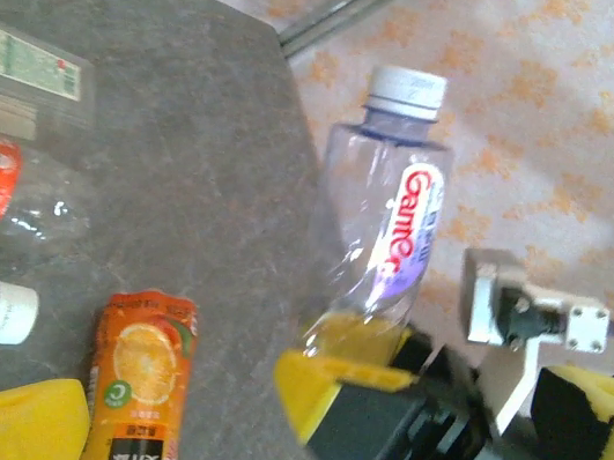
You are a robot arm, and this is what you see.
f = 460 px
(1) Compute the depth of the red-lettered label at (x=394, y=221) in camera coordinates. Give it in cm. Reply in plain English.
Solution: I'd estimate 19.1 centimetres.
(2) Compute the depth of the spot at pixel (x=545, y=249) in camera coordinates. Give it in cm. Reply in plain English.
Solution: I'd estimate 54.1 centimetres.
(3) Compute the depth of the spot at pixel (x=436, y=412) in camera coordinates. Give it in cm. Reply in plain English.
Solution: I'd estimate 20.1 centimetres.
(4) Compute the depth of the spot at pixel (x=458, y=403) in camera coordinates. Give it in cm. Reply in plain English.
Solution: I'd estimate 20.7 centimetres.
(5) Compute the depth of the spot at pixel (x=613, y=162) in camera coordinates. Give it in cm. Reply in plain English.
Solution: I'd estimate 49.9 centimetres.
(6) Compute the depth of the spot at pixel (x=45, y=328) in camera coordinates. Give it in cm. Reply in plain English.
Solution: I'd estimate 28.1 centimetres.
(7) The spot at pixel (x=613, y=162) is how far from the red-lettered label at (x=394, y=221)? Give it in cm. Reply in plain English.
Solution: Looks like 43.6 centimetres.
